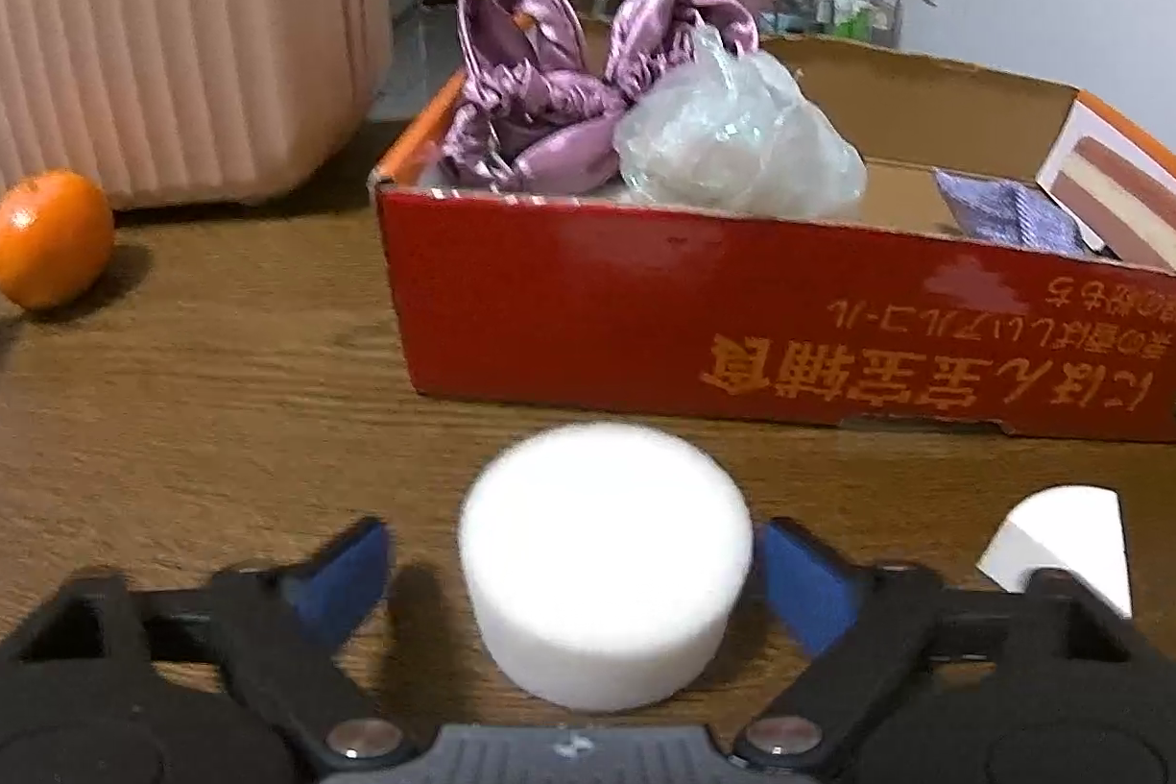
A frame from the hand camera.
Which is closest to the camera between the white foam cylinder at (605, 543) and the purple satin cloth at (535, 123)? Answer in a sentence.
The white foam cylinder is closer to the camera.
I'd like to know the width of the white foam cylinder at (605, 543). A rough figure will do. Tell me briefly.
Maybe 58 millimetres.
